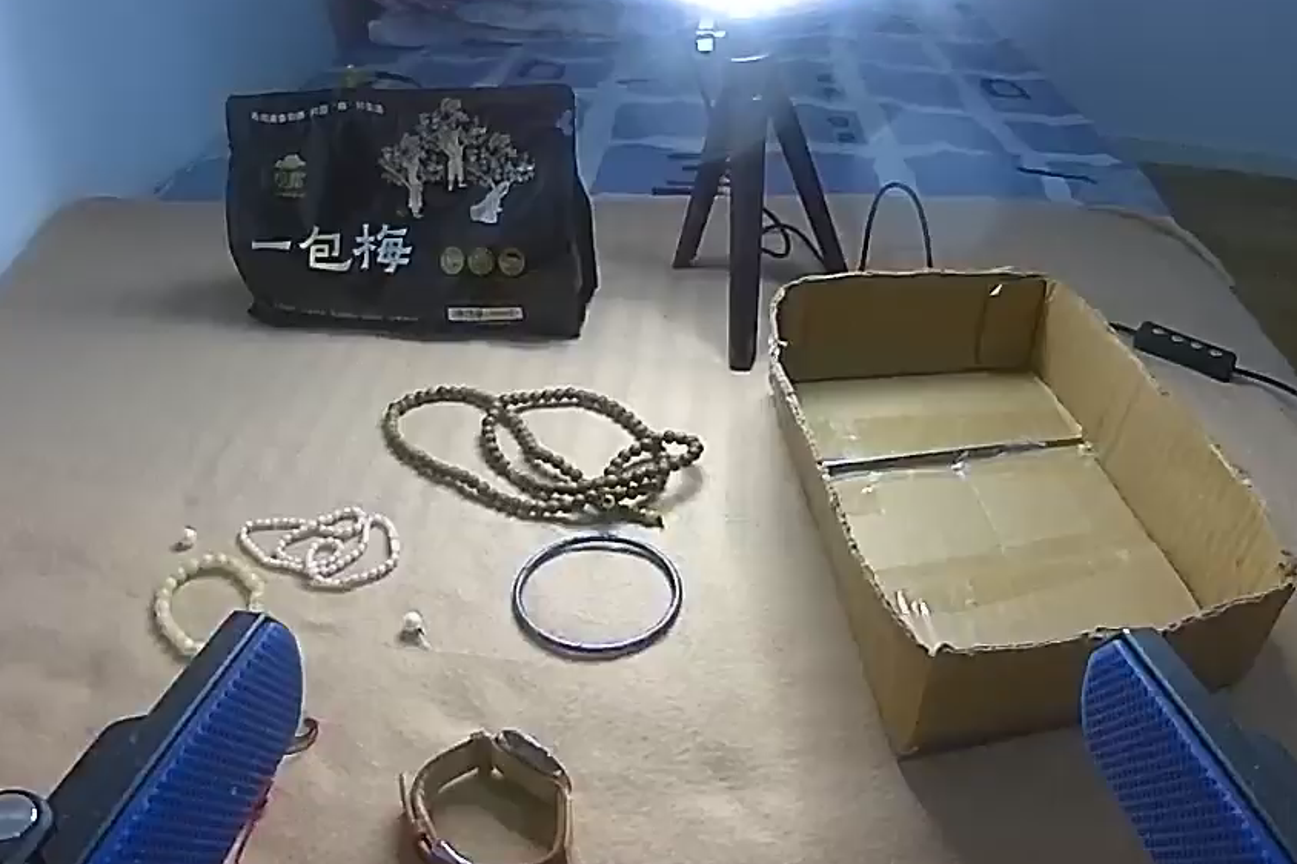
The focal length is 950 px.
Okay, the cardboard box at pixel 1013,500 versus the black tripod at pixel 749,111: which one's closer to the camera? Between the cardboard box at pixel 1013,500 and the black tripod at pixel 749,111, the lens is nearest to the cardboard box.
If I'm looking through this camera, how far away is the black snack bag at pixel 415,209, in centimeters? The black snack bag at pixel 415,209 is at a depth of 56.5 centimeters.
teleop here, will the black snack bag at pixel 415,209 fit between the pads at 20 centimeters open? Yes
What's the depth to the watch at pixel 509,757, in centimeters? Seen from the camera, the watch at pixel 509,757 lies at a depth of 30.4 centimeters.
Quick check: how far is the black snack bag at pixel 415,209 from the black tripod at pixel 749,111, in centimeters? Between the black snack bag at pixel 415,209 and the black tripod at pixel 749,111, the distance is 21.2 centimeters.
